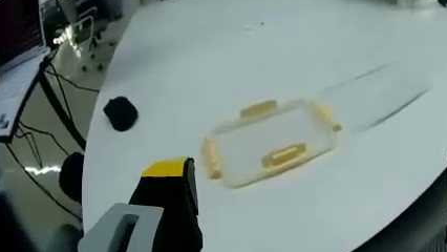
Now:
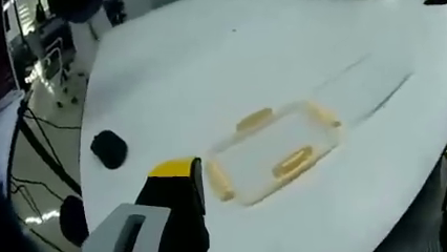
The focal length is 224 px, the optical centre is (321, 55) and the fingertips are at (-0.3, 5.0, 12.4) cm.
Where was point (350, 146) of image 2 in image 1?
[349, 151]
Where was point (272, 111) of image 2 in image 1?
[276, 104]
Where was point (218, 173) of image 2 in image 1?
[212, 153]
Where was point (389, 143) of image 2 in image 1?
[387, 155]
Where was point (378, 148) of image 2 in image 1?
[374, 158]
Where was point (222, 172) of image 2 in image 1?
[216, 152]
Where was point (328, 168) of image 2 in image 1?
[322, 167]
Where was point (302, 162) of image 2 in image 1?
[293, 158]
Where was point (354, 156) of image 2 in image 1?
[347, 162]
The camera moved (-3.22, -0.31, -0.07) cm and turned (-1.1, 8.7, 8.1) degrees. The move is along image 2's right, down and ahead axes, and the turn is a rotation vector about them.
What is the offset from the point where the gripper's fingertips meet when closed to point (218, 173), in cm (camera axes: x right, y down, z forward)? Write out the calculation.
Match in image 1: (212, 153)
Lens distortion: too large to triangulate
Estimated depth ≈ 25.1 cm
Right of the camera ≈ -14.0 cm
Down from the camera ≈ 16.1 cm
From the fingertips = (right, down, depth) − fingertips = (-14.0, 16.1, 25.1) − (-0.3, 5.0, 12.4) = (-13.7, 11.1, 12.7) cm
Between the fingers? no
